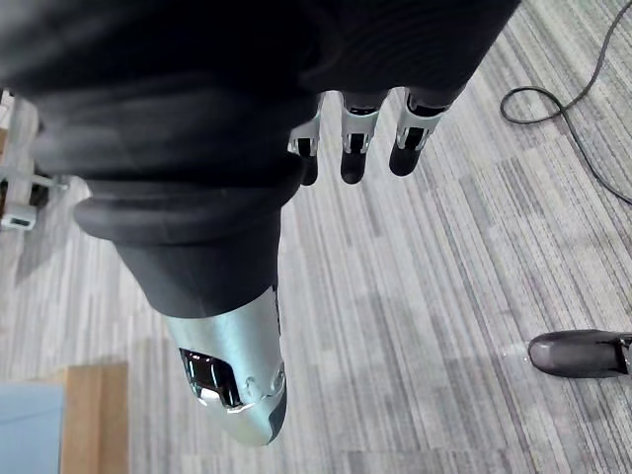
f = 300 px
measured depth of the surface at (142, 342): 108.1 cm
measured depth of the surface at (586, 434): 45.1 cm
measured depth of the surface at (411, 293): 62.0 cm
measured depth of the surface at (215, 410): 13.1 cm
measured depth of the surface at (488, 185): 61.0 cm
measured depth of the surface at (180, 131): 4.6 cm
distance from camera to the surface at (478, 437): 51.7 cm
